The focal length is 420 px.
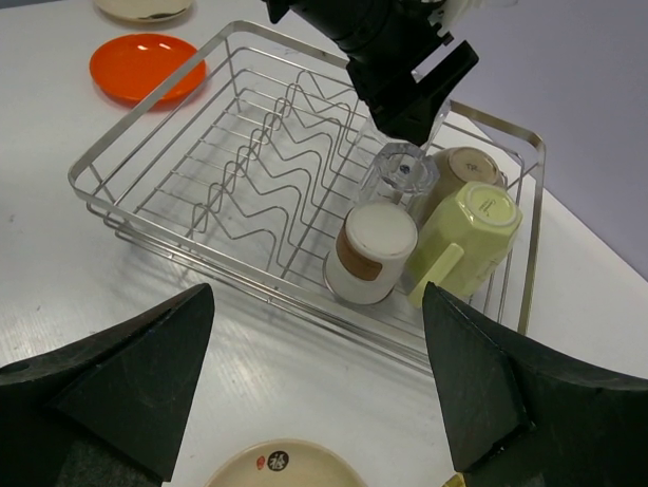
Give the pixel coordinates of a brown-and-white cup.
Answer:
[374, 250]

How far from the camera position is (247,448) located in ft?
1.121

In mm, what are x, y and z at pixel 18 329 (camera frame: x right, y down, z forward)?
(-279, 78, 379)

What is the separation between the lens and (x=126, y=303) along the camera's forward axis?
40.7cm

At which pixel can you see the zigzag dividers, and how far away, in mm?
(270, 166), 528 mm

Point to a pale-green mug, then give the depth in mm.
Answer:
[473, 224], 354 mm

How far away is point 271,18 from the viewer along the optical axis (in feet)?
0.984

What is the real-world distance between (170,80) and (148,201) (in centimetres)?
13.4

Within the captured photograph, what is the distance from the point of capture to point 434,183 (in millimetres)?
405

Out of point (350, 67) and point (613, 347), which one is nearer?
point (350, 67)

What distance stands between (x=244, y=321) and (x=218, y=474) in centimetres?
13.7

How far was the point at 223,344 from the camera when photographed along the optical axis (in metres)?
0.399

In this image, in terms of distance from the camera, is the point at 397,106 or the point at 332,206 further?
the point at 332,206

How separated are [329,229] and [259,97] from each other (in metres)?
0.245

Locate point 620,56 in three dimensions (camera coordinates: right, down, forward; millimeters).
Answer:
(330, -208, 451)

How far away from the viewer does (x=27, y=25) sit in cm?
60.7

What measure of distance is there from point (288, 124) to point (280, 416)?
381 mm

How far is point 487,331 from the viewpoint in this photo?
9.7cm

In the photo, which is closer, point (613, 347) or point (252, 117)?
point (613, 347)

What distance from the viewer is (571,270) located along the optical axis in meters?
0.515

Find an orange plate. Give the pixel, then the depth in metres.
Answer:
[147, 68], 0.589 metres
